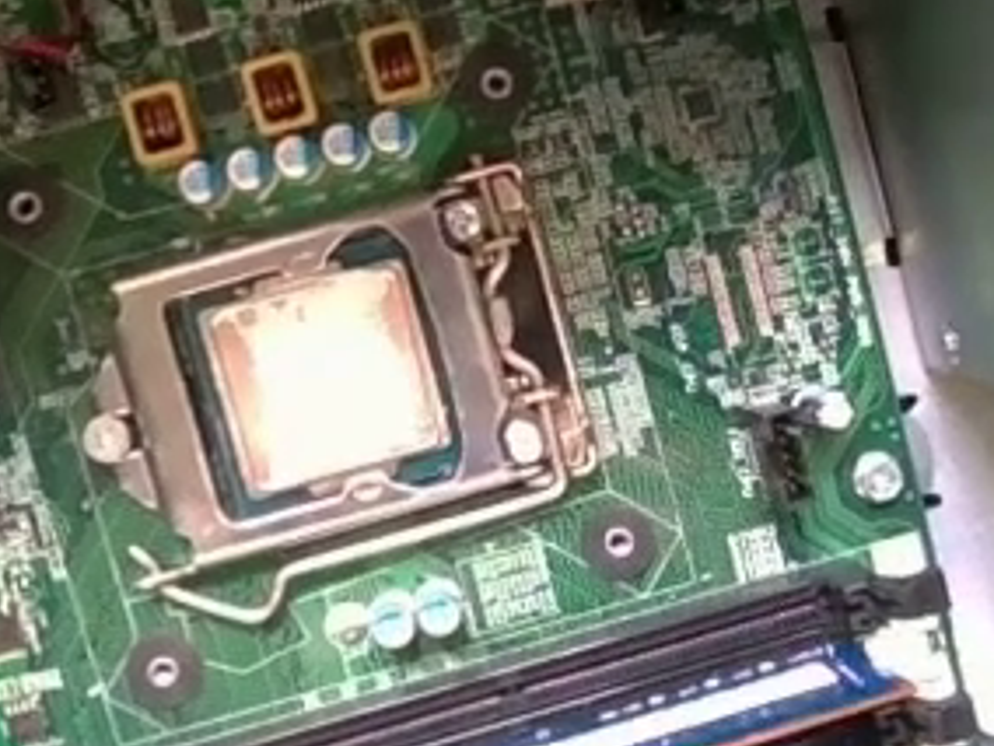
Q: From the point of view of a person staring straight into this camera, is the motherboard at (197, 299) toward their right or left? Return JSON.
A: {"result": "right"}
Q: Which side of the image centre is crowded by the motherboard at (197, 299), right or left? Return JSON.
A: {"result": "left"}
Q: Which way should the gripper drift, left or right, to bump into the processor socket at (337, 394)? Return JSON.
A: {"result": "left"}
